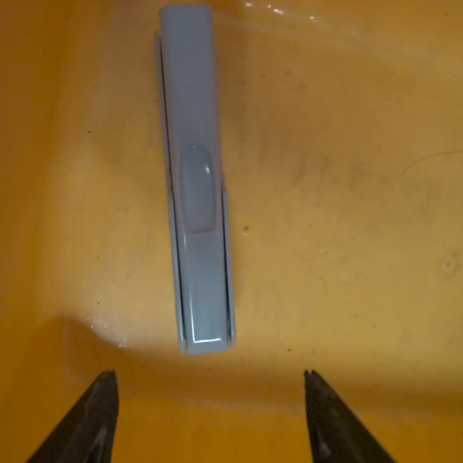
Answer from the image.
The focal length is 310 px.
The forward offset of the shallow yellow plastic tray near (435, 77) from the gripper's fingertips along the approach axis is 12.6 cm.
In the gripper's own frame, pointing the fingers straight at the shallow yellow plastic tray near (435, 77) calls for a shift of 12.9 cm right and 7.4 cm up.
